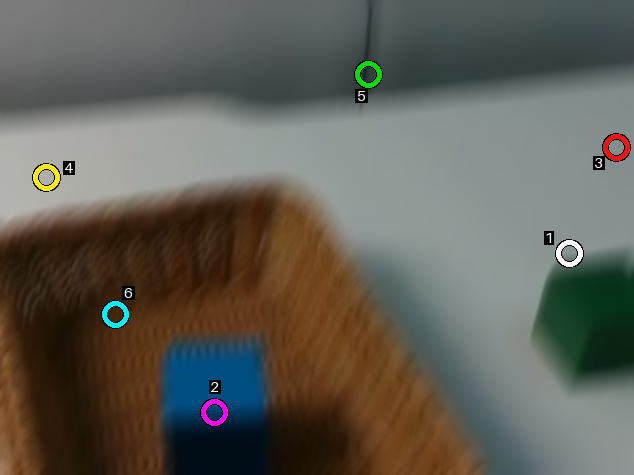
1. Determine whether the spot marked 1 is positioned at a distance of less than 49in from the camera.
Yes
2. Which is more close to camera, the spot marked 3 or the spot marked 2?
The spot marked 2
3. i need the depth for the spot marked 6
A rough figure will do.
24in
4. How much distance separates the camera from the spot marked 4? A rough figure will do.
29in
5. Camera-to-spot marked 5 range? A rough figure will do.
35in
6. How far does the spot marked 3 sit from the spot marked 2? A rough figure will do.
18in
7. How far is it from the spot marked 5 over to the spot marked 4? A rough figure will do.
12in
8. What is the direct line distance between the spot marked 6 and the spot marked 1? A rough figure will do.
12in
